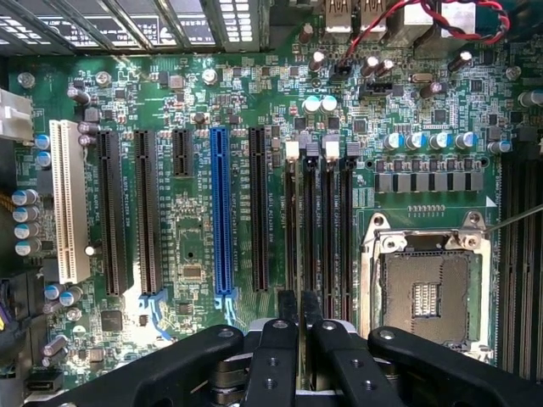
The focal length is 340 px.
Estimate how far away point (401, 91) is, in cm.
18.8
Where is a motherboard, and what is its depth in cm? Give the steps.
Pixel: (204, 186)
Opposite edges: (22, 213), (500, 184)
Size in pixels = √((500 - 22)² + (213 - 184)²) = 479 px
Real size ≈ 27.0 cm
Distance from the camera = focal length × real size / size in pixels = 340 × 27.0 / 479 = 19.2 cm
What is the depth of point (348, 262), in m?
0.192
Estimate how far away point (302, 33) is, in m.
0.177
